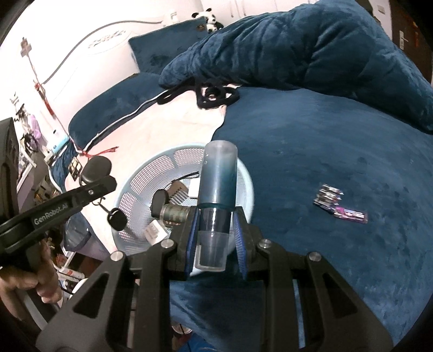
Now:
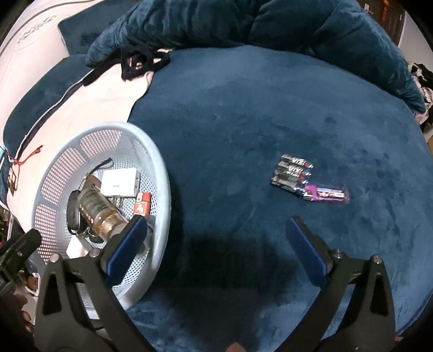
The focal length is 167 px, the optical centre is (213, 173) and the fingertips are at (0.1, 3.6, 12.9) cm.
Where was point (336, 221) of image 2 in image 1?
[356, 235]
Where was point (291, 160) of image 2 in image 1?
[329, 188]
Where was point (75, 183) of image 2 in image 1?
[161, 184]
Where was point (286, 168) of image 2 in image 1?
[324, 193]
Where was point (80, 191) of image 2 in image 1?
[166, 190]
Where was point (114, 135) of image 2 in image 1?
[205, 154]
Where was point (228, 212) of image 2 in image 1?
[282, 219]
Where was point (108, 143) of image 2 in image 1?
[199, 159]
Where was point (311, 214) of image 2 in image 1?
[339, 227]
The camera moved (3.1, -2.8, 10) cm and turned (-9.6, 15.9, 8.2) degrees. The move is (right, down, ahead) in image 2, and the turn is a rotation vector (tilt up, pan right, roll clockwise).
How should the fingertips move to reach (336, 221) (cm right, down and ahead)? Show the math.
In image 1: (356, 235)
Lens distortion: too large to triangulate
Estimated depth ~ 17.5 cm
Right of the camera ~ 16.7 cm
Down from the camera ~ 6.5 cm
From the fingertips = (right, down, depth) - fingertips = (16.7, 6.5, 17.5) - (0.1, 3.6, 12.9) = (16.6, 2.9, 4.6) cm
If I closed now, would that point be between the fingertips? no
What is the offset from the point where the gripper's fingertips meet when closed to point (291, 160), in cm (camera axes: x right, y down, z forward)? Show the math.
In image 1: (329, 188)
Lens distortion: too large to triangulate
Estimated depth ~ 21.3 cm
Right of the camera ~ 10.8 cm
Down from the camera ~ -1.7 cm
From the fingertips = (right, down, depth) - fingertips = (10.8, -1.7, 21.3) - (0.1, 3.6, 12.9) = (10.7, -5.3, 8.4) cm
If I closed now, would that point be between the fingertips? no
